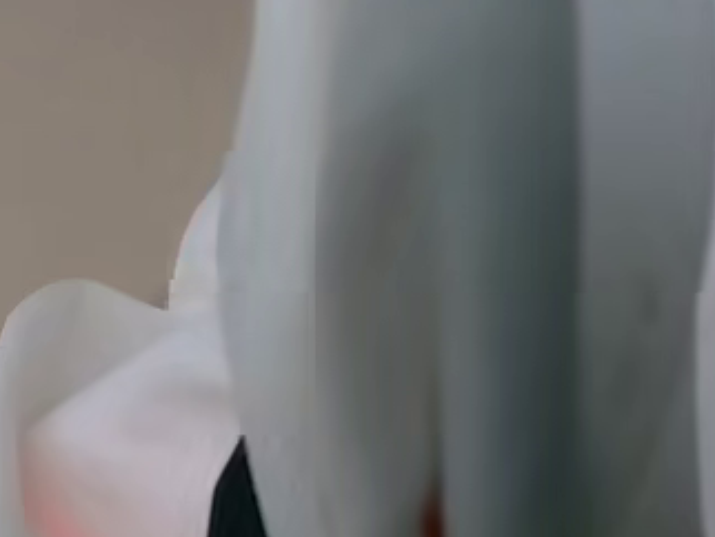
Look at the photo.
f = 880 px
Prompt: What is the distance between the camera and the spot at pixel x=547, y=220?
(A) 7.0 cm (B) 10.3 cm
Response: A

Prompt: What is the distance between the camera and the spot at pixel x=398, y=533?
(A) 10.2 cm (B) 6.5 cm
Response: B

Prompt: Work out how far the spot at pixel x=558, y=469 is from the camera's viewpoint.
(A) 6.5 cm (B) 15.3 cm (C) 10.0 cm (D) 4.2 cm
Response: A

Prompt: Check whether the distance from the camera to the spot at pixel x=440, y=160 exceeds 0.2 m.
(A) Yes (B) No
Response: B

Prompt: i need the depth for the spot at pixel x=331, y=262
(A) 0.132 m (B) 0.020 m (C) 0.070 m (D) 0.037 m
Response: C

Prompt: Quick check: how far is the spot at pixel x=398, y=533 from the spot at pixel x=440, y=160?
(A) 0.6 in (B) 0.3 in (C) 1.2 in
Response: C

